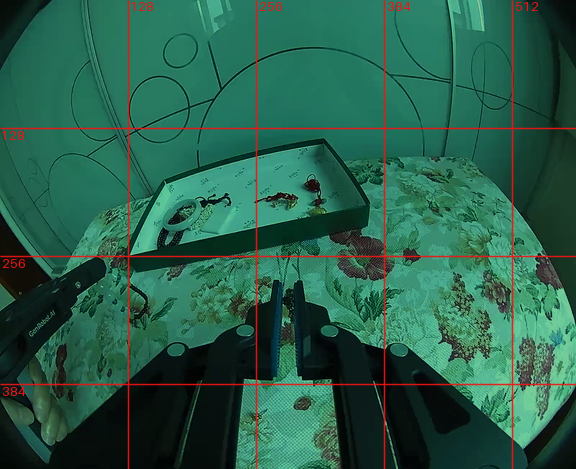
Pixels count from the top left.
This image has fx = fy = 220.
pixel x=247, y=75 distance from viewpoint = 31.1 cm
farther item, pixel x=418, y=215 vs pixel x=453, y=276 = Pixel x=418, y=215
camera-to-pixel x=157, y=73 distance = 28.3 cm
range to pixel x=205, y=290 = 23.5 cm
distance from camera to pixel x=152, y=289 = 24.6 cm
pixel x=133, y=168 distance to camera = 42.3 cm
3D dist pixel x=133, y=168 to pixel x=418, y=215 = 58.4 cm
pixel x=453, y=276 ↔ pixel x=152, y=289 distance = 36.5 cm
